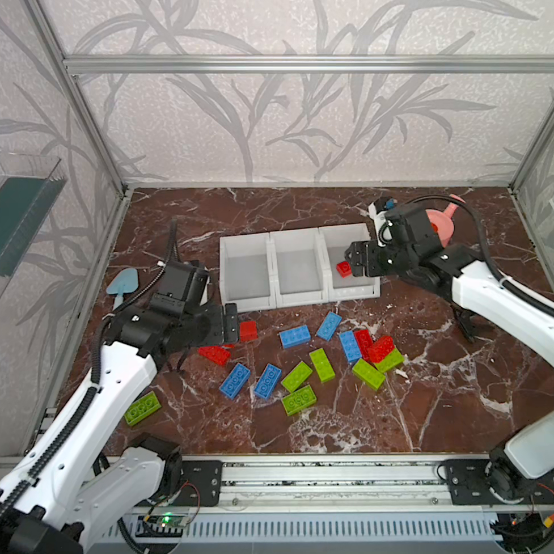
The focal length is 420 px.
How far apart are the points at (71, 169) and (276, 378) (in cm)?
71.0
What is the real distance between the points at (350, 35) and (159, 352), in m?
0.77
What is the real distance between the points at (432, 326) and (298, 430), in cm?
37.6
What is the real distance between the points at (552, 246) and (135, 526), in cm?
113.9
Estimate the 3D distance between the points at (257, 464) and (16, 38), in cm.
95.6
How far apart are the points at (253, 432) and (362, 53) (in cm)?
84.8
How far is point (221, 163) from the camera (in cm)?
121.3
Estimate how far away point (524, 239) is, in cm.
111.3
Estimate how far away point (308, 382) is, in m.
0.86
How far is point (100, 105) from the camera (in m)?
1.06
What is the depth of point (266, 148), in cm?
118.2
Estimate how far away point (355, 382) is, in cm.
86.7
